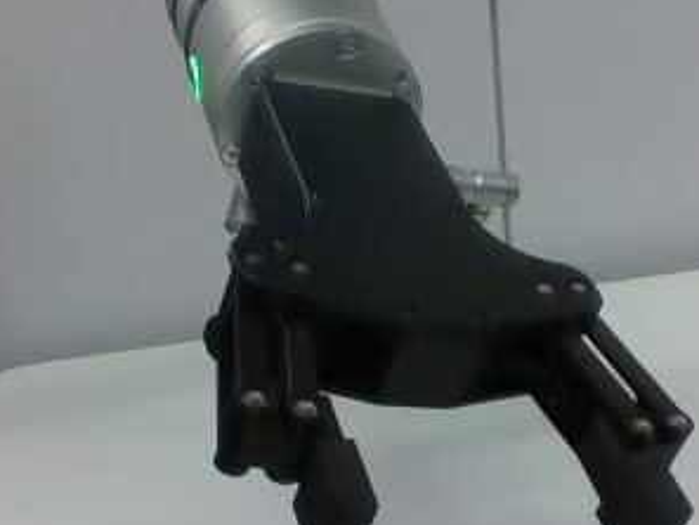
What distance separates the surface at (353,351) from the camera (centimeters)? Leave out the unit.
36.0

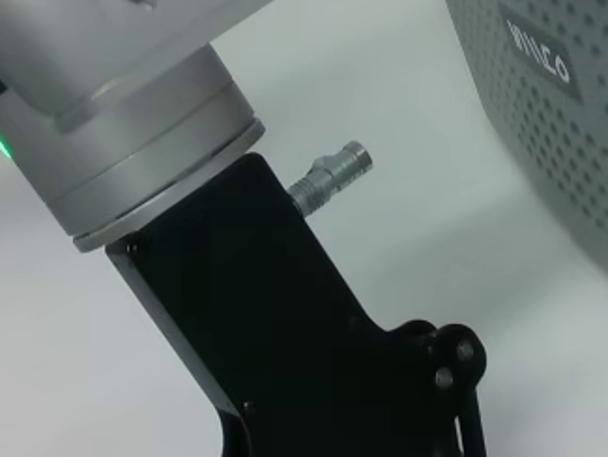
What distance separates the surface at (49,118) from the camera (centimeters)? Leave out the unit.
24.3

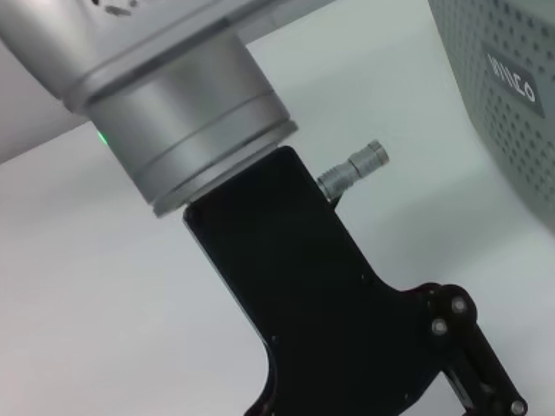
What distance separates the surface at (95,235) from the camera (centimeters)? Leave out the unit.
63.4

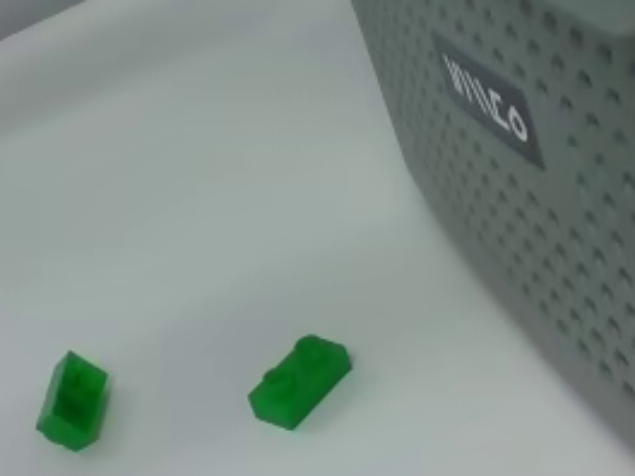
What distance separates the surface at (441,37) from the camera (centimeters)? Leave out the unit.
37.9

